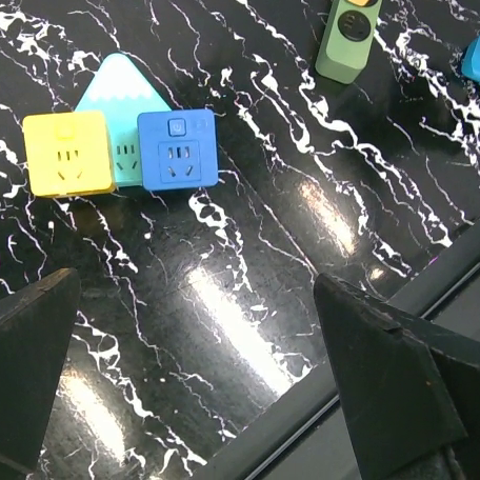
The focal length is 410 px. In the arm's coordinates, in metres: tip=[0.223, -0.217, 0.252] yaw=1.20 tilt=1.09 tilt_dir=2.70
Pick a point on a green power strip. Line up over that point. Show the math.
Green power strip: at (352, 22)
Going straight down, the gripper lands at: (163, 306)
Error right in the image ≈ 0.186 m
Error up in the image ≈ 0.297 m
Image right, in the arm's axes = (cos(yaw), sin(yaw)) = (cos(1.20), sin(1.20)) = (0.362, 0.932)
Image up, in the arm's axes = (-sin(yaw), cos(yaw)) = (-0.932, 0.362)
Move = error right * image right + error up * image up = 0.186 * (0.362, 0.932) + 0.297 * (-0.932, 0.362) = (-0.209, 0.281) m
New position = tip + move = (0.223, -0.217) + (-0.209, 0.281) = (0.014, 0.064) m
Length of the move = sqrt((-0.209)^2 + 0.281^2) = 0.350 m
Lined up already (within 0.02 m)? 0.350 >= 0.02, so no
